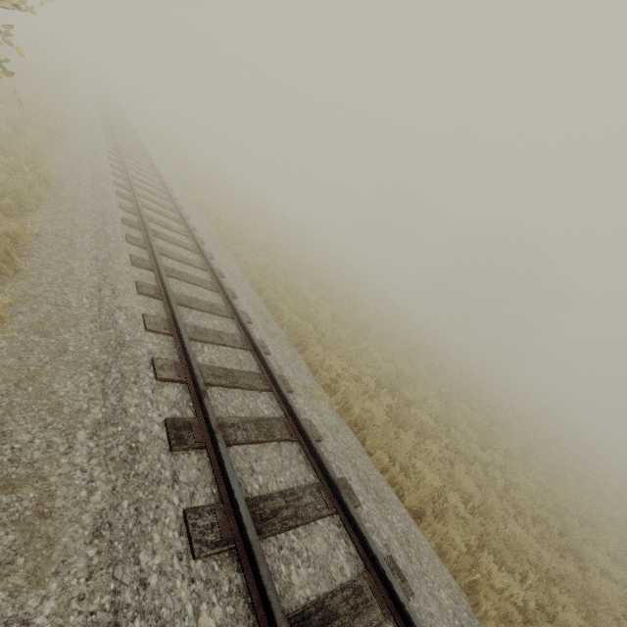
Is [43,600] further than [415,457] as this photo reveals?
No

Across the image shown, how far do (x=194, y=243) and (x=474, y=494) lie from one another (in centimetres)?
1000

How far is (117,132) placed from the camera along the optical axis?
57.4ft

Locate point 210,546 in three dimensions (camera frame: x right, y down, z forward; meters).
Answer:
(-0.93, 2.09, 2.82)

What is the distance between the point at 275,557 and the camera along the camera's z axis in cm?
314

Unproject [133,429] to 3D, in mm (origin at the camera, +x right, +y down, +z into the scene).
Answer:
(-1964, 1269, 3426)

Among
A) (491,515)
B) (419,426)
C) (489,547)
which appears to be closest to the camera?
(489,547)

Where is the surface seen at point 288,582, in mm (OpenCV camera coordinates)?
(-240, 2587, 3016)

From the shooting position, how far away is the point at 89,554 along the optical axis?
2457mm

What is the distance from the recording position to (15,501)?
2.46m

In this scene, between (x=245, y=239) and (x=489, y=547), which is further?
(x=245, y=239)

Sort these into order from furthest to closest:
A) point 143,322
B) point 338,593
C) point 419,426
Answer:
point 419,426, point 143,322, point 338,593

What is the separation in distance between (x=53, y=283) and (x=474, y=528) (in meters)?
8.90

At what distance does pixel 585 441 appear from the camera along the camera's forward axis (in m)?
30.1

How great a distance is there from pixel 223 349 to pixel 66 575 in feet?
12.0

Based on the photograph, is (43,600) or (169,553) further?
(169,553)

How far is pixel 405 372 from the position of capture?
41.6 feet

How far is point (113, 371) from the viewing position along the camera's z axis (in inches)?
156

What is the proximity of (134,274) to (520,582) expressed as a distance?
9935 millimetres

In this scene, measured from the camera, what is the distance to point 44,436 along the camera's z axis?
9.71 ft

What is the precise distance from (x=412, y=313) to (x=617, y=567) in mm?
26875

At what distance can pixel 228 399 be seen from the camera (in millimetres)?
4688
